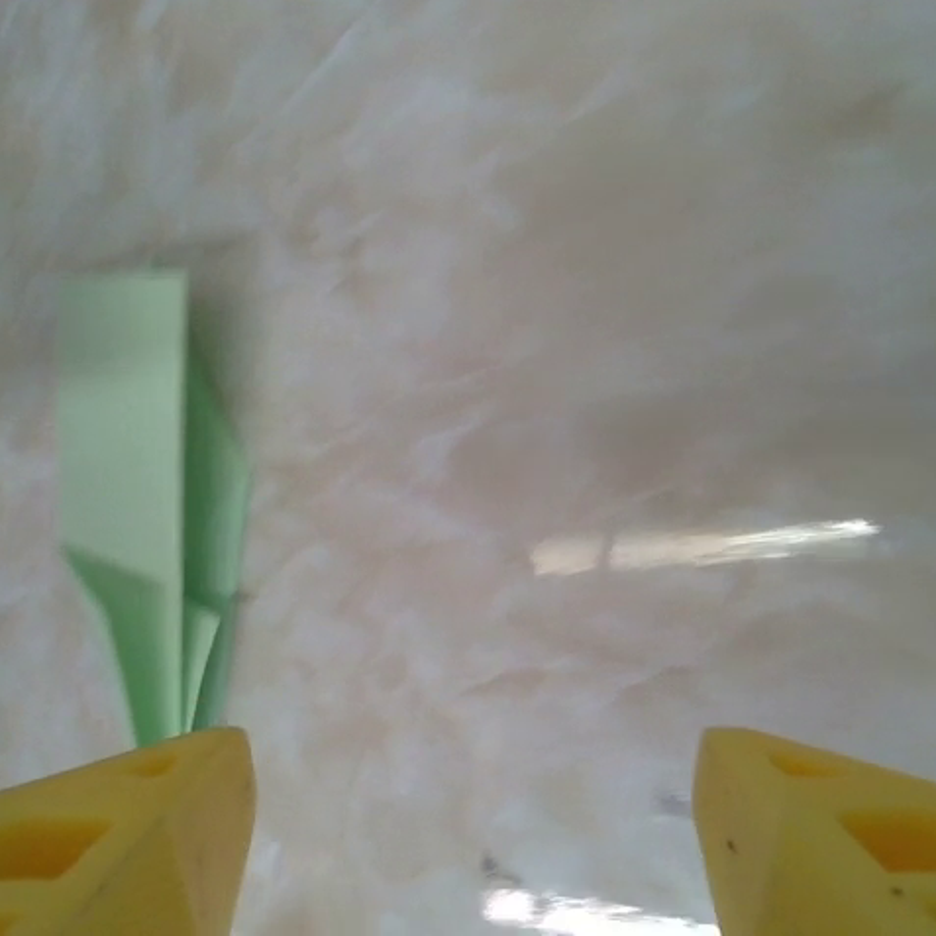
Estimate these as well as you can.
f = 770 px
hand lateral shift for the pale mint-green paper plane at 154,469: Left 4.2 inches.
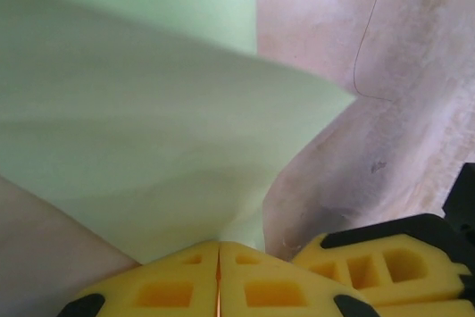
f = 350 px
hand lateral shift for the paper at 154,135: Left 0.5 inches.
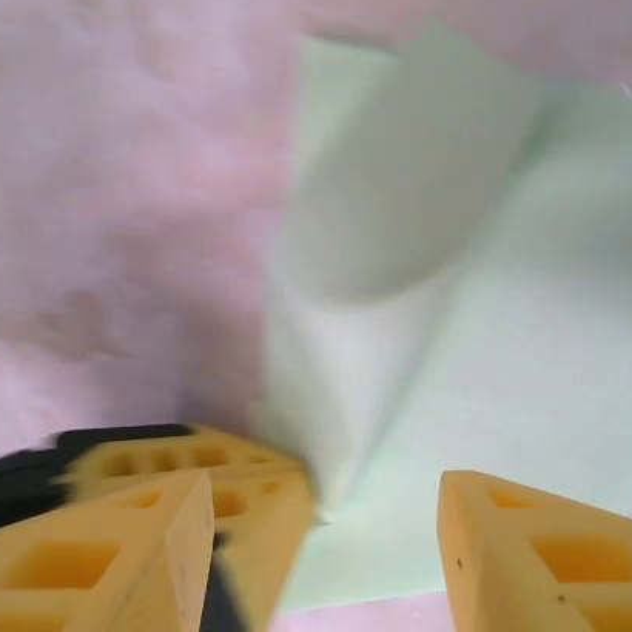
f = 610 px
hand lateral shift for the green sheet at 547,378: Right 1.9 inches.
